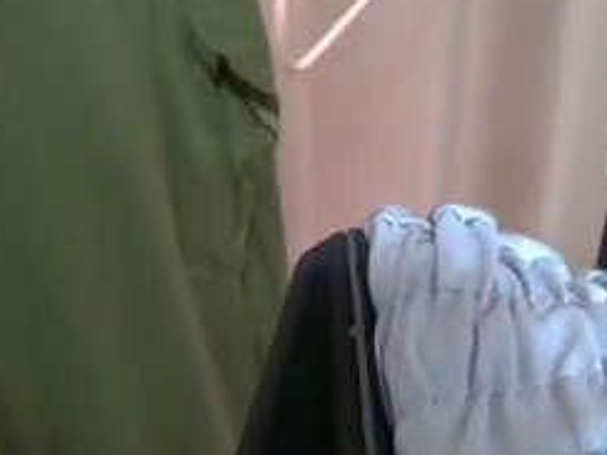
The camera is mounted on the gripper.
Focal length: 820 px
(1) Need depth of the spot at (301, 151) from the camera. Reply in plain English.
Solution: From the viewpoint of this photo, the spot at (301, 151) is 33.0 inches away.
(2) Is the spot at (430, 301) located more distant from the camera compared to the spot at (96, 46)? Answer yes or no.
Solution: no
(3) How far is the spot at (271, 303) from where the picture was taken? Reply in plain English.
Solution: The distance between the lens and the spot at (271, 303) is 27.4 inches.
